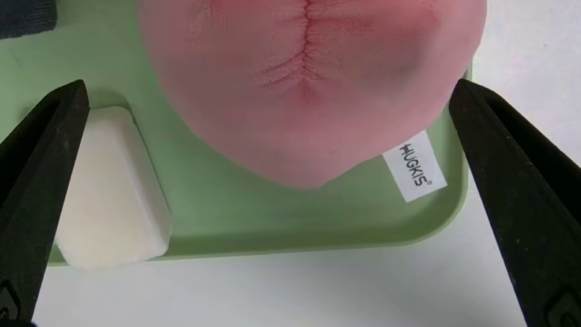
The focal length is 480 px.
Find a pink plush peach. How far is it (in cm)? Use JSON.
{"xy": [312, 11], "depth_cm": 14.4}
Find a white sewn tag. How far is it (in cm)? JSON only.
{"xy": [409, 158], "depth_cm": 24.2}
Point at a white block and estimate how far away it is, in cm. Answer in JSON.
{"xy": [113, 231], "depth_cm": 24.9}
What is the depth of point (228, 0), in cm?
14.4
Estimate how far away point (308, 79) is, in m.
0.153
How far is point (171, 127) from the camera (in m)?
0.255
